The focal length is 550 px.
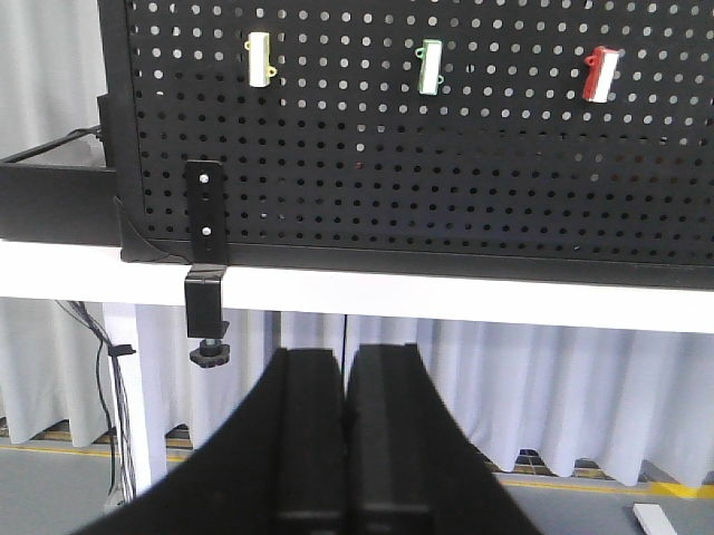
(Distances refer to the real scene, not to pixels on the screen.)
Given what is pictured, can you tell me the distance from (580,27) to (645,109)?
0.084 metres

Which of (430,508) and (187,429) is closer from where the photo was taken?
(430,508)

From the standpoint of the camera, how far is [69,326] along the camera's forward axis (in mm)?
1300

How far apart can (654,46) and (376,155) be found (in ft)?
0.722

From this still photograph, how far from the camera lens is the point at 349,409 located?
0.096 m

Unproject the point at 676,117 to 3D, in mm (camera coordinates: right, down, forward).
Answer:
(257, -100, 429)

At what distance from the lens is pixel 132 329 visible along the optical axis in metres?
0.767

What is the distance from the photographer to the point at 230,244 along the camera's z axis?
1.553ft

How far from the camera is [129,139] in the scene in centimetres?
44.3

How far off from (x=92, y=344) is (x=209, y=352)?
1.000 m

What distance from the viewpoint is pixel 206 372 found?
1322 mm

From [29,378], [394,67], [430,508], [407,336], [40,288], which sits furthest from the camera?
[29,378]

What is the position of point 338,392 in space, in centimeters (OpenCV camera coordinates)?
(-0.1, 2.6, 9.8)

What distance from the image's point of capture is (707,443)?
1.348 meters

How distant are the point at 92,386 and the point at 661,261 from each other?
4.313ft

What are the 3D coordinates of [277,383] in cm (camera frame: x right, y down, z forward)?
(-1.2, 2.5, 10.0)

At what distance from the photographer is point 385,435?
3.36 inches

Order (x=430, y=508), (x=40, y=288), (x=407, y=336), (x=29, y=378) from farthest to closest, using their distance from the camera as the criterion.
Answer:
1. (x=29, y=378)
2. (x=407, y=336)
3. (x=40, y=288)
4. (x=430, y=508)

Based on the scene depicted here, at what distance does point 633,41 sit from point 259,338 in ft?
3.338

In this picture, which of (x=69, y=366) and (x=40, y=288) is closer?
(x=40, y=288)

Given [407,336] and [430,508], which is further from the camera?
[407,336]

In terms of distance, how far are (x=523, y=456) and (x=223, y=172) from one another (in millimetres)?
1306

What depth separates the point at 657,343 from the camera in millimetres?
1262
